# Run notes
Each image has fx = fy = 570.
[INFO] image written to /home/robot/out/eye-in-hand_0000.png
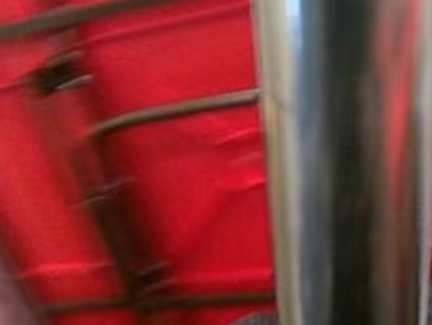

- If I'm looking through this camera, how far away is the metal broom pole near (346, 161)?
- ~2.4 inches.
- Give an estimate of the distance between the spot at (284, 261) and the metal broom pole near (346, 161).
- ~0.5 inches.
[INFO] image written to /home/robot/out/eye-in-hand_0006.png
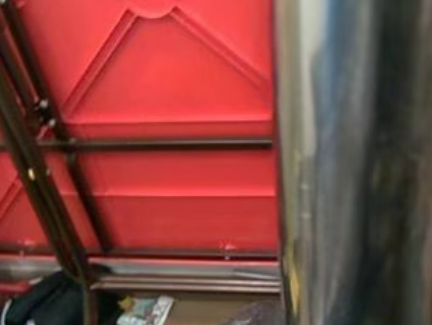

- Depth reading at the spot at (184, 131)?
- ~29.9 inches.
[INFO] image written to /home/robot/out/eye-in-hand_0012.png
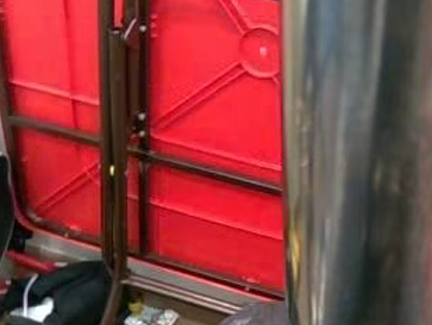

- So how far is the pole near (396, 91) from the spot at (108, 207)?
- ~35.1 inches.
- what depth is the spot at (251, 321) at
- ~3.1 inches.
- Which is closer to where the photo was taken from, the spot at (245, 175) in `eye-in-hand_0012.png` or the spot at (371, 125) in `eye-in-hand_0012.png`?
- The spot at (371, 125) in `eye-in-hand_0012.png`.
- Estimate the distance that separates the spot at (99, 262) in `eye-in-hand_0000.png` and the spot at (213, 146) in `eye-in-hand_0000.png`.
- ~11.0 inches.
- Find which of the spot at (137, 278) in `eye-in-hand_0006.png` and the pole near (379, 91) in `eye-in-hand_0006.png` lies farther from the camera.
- The spot at (137, 278) in `eye-in-hand_0006.png`.
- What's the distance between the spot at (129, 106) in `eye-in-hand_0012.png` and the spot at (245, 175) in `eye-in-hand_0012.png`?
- ~7.8 inches.
